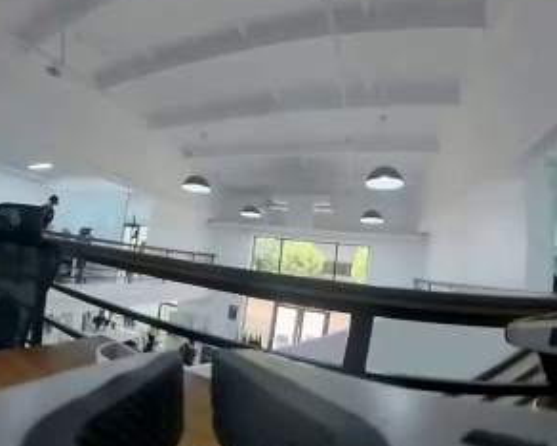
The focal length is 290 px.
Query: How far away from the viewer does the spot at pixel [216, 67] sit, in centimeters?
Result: 376.1 centimeters.
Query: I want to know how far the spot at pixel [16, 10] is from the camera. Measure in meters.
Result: Its depth is about 1.951 meters.
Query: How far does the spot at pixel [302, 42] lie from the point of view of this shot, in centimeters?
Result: Depth: 329.9 centimeters.
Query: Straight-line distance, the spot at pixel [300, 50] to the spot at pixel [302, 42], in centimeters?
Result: The distance is about 14.1 centimeters.
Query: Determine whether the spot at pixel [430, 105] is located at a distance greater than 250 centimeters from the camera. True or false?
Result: true
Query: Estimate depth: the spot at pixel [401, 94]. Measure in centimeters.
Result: Its depth is about 421.4 centimeters.
